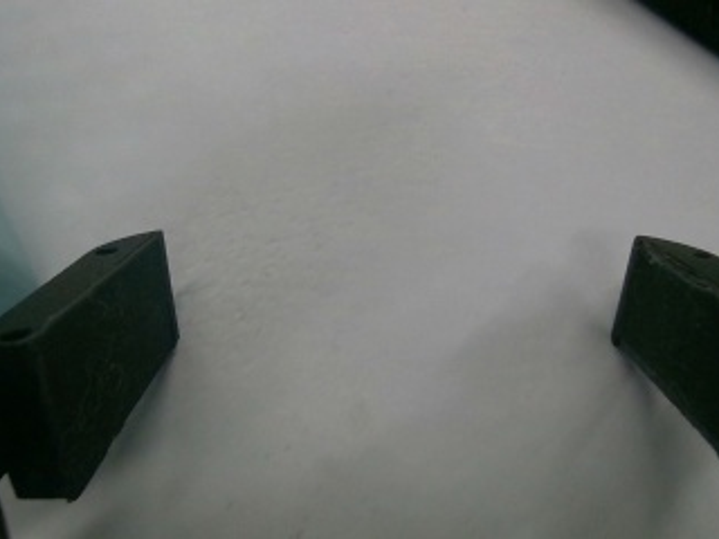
I'd like to know the distance between the surface at (365, 492) and the surface at (25, 106). That's roughly 12 cm.
What's the distance to the surface at (365, 492) from the camera position? The depth is 9 cm.
distance from camera to the surface at (443, 90)? Approximately 13 cm.
